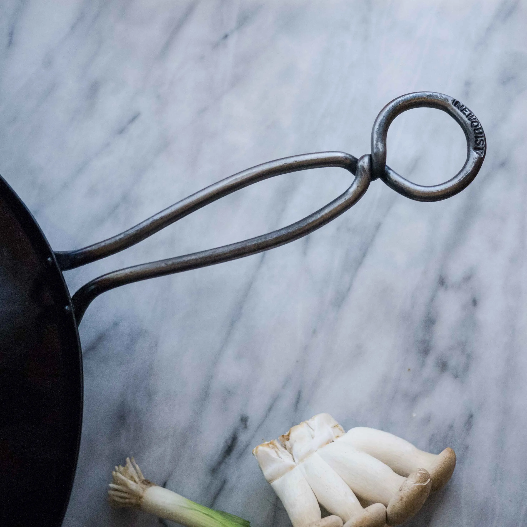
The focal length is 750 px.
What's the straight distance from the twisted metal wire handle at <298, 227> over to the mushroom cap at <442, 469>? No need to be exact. approximately 17 cm
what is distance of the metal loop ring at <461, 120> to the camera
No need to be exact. approximately 37 cm
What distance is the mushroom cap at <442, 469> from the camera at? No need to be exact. approximately 44 cm
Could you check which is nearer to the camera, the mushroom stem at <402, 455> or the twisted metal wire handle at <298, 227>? the twisted metal wire handle
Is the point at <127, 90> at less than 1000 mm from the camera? yes
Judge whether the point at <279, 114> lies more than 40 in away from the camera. no
